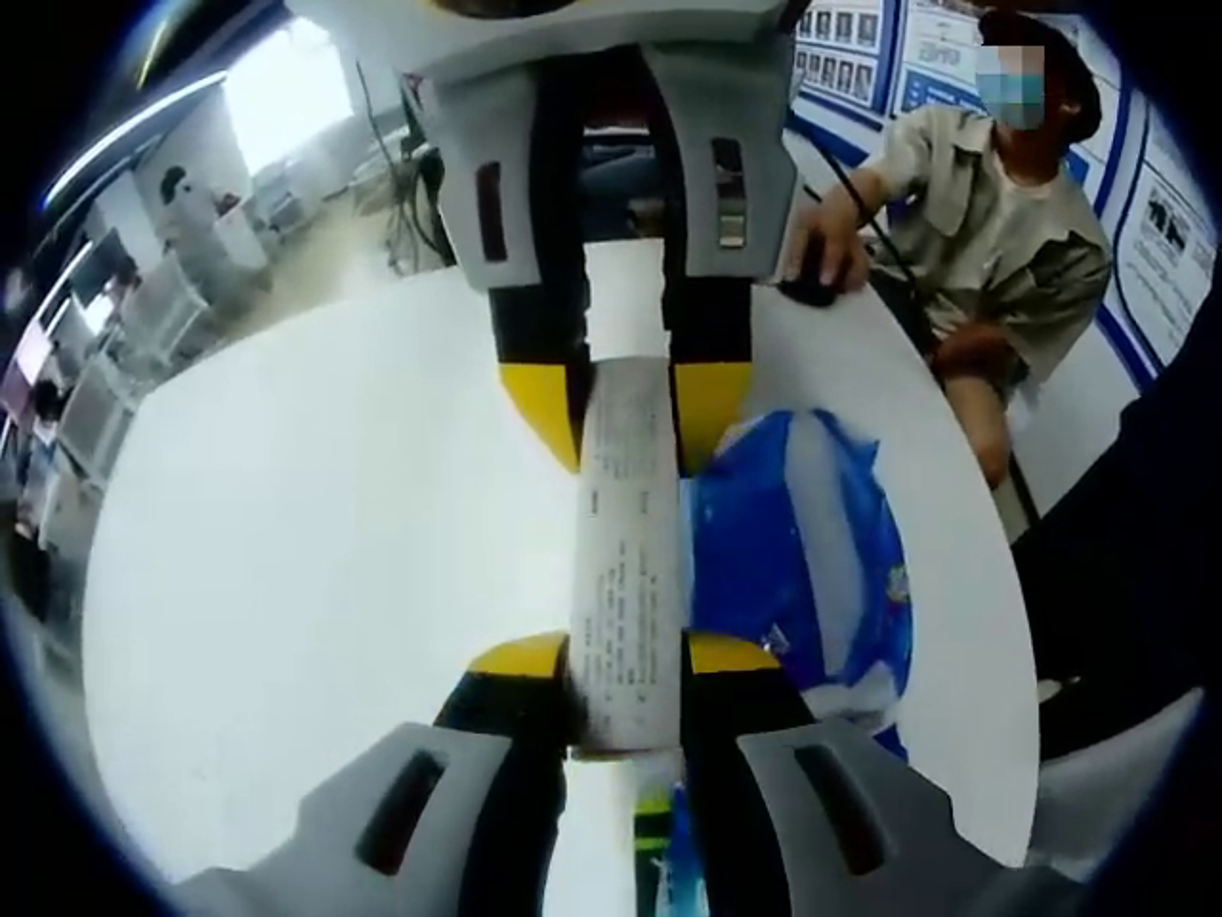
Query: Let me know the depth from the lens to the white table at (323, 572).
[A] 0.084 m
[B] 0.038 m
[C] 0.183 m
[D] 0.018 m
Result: C
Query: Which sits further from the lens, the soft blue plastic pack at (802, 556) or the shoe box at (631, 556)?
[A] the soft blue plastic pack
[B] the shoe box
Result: A
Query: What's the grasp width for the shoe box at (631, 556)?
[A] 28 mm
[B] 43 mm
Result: A
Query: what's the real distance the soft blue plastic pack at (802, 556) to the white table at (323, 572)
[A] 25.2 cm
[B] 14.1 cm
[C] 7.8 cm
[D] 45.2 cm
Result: A
